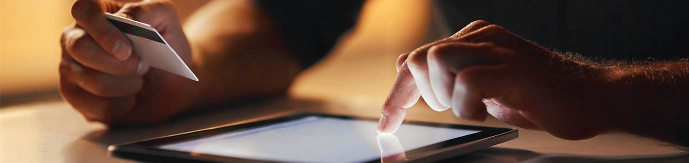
Estimate the actual length of the white credit card at (x=152, y=46). -> 3.2 in
Give the depth of the white credit card at (x=152, y=46) relative to the camera. -> 27.4 in
